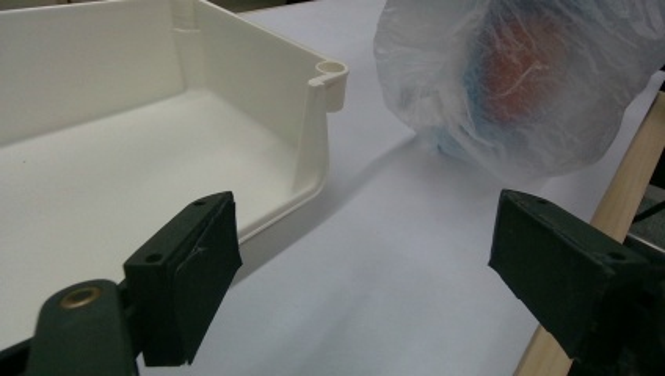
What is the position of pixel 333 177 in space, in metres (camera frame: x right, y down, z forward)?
(0.000, -0.008, 0.251)

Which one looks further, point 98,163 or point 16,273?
point 98,163

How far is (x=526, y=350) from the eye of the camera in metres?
0.17

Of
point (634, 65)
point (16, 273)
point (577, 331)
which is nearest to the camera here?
point (577, 331)

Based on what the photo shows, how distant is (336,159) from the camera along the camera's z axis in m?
0.27

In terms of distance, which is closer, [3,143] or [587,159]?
[587,159]

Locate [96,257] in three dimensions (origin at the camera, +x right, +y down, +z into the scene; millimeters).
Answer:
(-129, 38, 184)

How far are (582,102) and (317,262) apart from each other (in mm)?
154

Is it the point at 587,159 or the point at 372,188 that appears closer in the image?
the point at 587,159

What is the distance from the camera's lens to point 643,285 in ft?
0.20

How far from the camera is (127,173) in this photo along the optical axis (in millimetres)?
232

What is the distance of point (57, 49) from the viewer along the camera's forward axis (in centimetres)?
24.0

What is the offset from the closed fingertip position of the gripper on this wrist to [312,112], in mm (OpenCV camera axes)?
(-20, -49, 72)

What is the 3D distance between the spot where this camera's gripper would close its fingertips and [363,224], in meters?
0.11

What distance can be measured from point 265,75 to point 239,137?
54 mm

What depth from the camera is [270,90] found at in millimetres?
252

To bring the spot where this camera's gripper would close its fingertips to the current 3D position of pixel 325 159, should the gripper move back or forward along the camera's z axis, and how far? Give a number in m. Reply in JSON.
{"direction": "forward", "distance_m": 0.085}

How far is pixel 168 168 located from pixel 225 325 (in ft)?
0.41

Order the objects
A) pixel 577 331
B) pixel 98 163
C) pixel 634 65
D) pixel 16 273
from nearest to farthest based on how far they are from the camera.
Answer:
pixel 577 331, pixel 634 65, pixel 16 273, pixel 98 163

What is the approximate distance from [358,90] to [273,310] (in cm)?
25.3

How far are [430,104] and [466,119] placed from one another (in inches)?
1.17

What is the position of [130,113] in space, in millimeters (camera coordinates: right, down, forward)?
(-170, -63, 285)

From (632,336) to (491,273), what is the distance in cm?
14.7

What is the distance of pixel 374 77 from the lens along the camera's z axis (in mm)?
383

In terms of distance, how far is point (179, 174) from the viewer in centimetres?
23.6

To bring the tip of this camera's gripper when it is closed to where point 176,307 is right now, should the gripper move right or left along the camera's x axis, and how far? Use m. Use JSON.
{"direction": "left", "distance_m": 0.039}

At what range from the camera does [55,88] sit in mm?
249
